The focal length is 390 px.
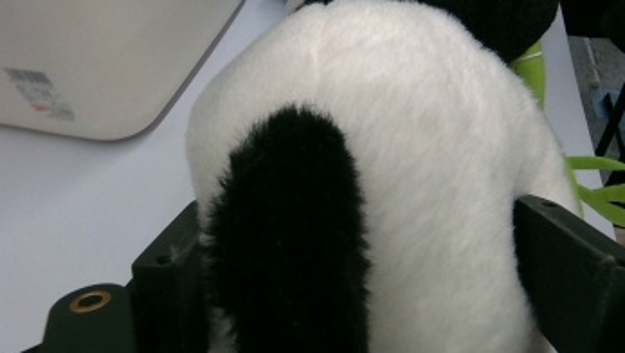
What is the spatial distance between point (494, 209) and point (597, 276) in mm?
20

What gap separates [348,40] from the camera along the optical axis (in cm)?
7.7

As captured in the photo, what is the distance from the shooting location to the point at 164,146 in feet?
0.88

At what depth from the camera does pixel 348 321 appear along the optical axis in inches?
2.67

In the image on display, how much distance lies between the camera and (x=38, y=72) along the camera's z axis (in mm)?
216

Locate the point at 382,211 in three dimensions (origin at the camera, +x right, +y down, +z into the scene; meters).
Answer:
(0.013, 0.006, 0.069)

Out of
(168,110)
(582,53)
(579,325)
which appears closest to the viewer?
(579,325)

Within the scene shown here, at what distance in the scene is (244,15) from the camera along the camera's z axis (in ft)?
1.21

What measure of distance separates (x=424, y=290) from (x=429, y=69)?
4.2 cm

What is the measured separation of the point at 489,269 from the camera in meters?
0.07

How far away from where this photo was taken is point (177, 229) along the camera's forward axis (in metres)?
0.08

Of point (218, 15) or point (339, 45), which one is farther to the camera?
point (218, 15)

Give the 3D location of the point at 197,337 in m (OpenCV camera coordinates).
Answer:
(-0.022, 0.031, 0.074)

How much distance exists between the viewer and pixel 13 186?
0.811ft

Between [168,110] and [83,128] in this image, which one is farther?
[168,110]

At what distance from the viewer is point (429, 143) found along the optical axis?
72mm

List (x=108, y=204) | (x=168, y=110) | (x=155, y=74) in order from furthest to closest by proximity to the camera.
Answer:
1. (x=168, y=110)
2. (x=155, y=74)
3. (x=108, y=204)

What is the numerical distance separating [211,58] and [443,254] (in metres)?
0.30

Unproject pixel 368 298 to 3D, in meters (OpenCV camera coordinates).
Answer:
(0.010, 0.022, 0.069)

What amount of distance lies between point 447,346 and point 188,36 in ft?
0.93

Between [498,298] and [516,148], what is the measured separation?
3.4 cm

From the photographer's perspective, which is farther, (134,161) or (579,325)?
(134,161)

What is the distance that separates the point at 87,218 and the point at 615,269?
0.25 meters
